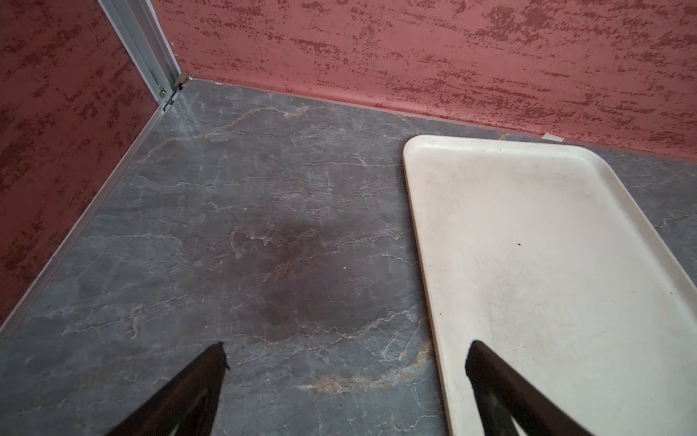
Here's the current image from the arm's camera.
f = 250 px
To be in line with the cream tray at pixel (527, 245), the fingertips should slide 190 mm to the right.
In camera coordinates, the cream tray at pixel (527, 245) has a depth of 253 mm.
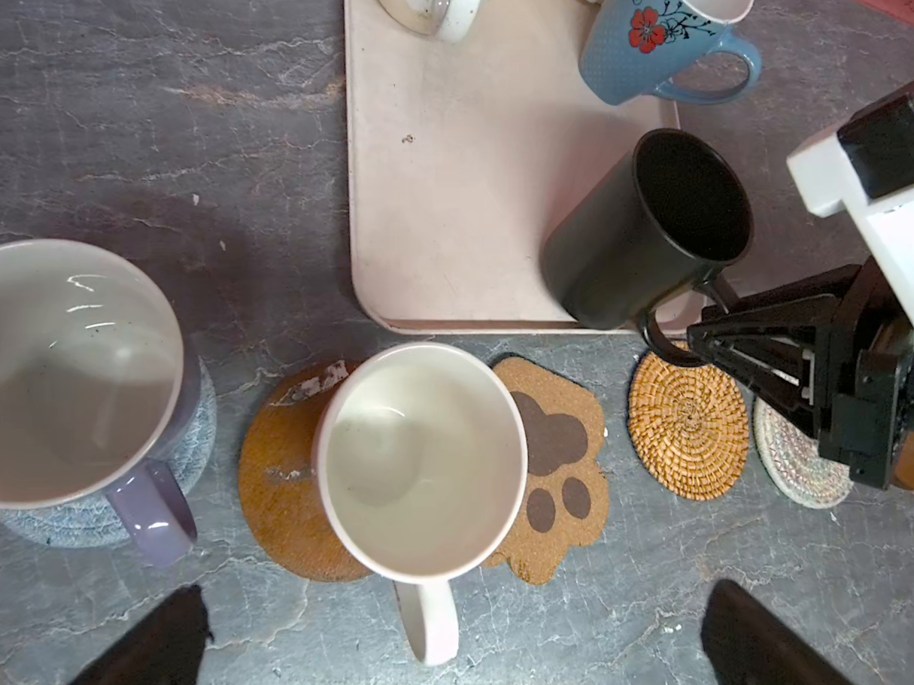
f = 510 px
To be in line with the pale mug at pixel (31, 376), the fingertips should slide 192 mm to the left.
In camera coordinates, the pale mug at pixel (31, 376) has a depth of 233 mm.
